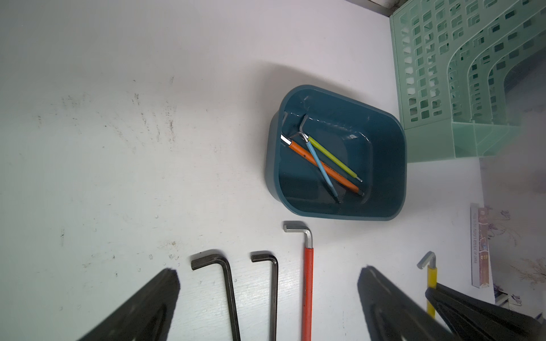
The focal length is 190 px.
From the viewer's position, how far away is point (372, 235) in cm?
37.5

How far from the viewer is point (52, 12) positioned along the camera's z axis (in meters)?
0.212

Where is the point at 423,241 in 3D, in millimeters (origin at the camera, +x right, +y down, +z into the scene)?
(348, 157, 433)

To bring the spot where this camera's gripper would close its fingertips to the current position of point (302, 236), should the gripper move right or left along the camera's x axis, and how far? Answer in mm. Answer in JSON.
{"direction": "right", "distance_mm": 54}

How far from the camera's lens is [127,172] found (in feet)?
0.753

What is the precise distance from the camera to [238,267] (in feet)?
0.894

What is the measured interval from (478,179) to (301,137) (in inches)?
23.69

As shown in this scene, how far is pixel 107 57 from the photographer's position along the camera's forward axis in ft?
0.751

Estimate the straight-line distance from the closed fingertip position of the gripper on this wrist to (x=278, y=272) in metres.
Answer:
0.219

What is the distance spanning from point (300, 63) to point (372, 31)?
215mm

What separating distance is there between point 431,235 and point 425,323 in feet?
1.692

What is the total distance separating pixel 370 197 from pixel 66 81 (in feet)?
1.531

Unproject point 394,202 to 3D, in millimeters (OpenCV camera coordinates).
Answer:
(210, 54, 324)

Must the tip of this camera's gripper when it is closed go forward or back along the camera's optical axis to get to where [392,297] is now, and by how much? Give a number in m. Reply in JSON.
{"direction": "back", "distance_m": 0.023}

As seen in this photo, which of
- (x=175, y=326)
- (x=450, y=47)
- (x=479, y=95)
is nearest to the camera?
(x=175, y=326)

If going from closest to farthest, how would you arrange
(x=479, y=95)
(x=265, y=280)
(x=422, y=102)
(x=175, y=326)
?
(x=175, y=326), (x=265, y=280), (x=422, y=102), (x=479, y=95)

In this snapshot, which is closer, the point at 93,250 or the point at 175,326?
the point at 93,250

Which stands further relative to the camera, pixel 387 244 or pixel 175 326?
pixel 387 244

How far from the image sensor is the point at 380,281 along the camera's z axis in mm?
80

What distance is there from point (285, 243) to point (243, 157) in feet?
0.472

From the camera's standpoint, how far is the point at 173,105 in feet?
0.831

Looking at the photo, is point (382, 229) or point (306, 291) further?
point (382, 229)

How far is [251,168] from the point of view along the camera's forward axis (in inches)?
11.37

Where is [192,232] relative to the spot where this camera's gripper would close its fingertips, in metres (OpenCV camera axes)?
(-0.102, 0.029, 0.157)

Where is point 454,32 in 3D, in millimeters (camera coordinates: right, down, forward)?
(330, -226, 341)

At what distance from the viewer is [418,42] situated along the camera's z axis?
1.310ft

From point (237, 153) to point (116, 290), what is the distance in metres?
0.207
